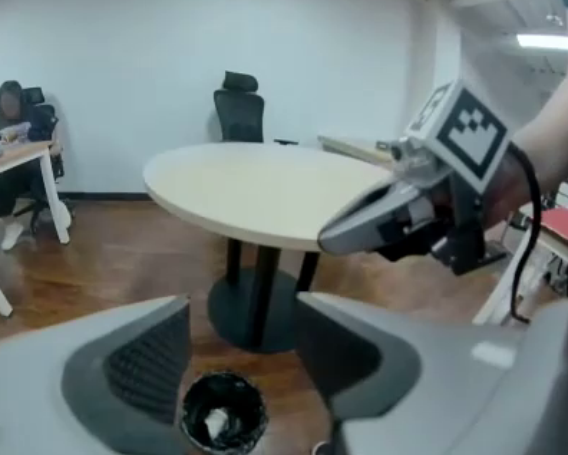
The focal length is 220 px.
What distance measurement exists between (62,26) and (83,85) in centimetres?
56.6

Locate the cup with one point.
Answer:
(217, 425)

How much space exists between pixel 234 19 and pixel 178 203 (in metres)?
1.762

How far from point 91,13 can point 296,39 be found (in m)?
1.717

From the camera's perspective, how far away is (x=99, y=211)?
1.388m

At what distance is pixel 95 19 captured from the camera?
0.760 metres

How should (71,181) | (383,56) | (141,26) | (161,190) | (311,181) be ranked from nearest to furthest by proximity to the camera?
1. (161,190)
2. (311,181)
3. (141,26)
4. (71,181)
5. (383,56)

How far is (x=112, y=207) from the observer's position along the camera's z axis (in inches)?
59.11

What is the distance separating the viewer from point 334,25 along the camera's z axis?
1.461 meters

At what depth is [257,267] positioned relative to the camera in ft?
2.222

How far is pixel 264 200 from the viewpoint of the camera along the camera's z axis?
466mm

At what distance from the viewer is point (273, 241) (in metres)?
0.351

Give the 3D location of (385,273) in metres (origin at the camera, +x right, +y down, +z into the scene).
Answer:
(0.726, 0.336, 1.562)

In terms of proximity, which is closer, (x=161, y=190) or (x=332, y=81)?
(x=161, y=190)

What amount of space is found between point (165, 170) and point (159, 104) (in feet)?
4.223

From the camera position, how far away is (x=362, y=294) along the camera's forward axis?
132.4 centimetres

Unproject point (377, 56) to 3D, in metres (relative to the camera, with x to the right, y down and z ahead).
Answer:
(1.023, -1.615, 1.739)
